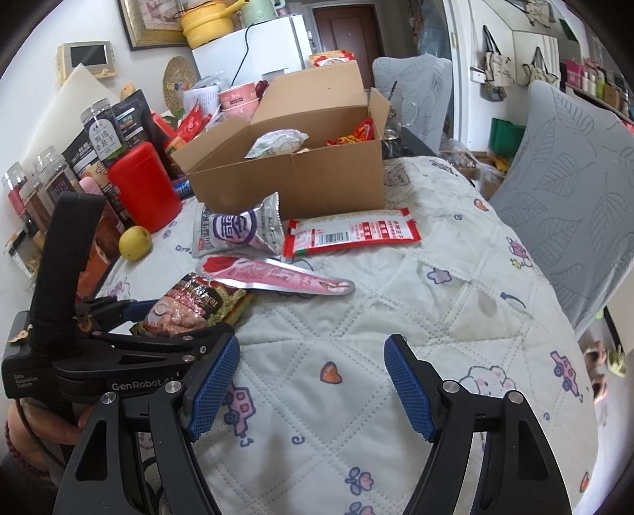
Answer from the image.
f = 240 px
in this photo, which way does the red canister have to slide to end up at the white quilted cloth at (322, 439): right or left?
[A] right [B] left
A
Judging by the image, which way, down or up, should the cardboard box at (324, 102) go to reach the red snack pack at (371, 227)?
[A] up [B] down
B
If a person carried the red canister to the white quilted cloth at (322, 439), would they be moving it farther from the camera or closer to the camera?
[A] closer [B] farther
A
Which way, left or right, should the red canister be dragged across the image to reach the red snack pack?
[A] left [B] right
B
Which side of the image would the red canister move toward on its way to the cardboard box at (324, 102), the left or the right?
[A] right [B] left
A
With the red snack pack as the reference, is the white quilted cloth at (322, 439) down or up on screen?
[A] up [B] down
B
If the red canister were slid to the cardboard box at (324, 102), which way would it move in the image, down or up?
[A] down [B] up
B
